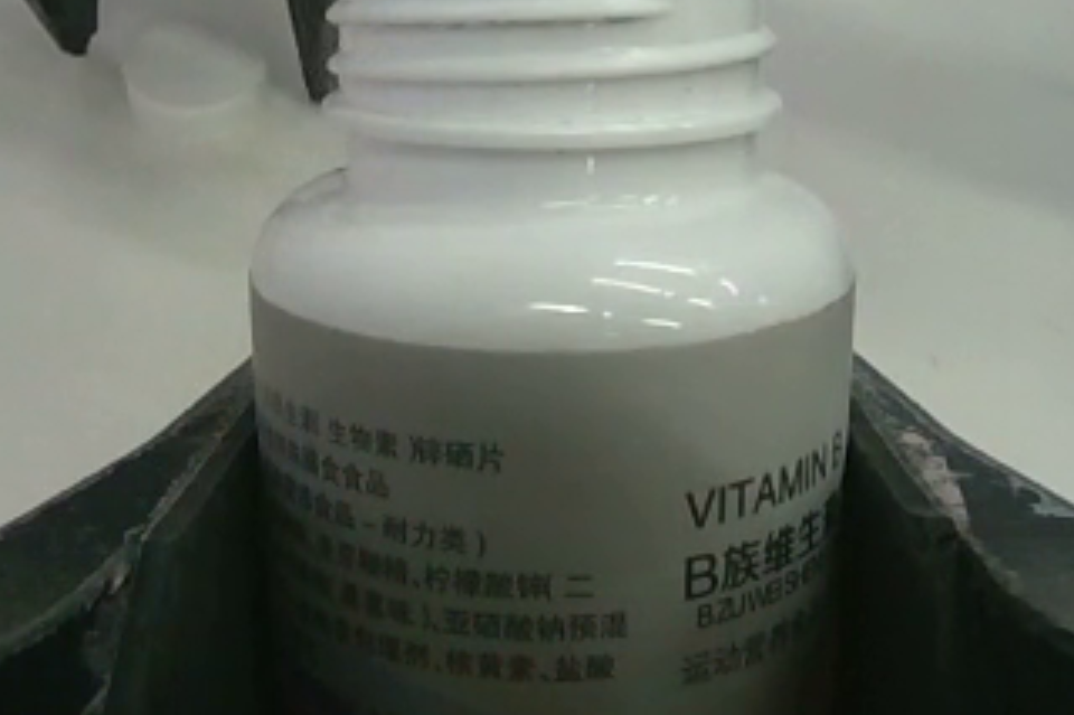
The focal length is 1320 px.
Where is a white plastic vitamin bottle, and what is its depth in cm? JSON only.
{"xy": [552, 327], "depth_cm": 8.6}
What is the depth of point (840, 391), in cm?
10.1
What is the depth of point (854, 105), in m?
0.374
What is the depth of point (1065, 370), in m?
0.318
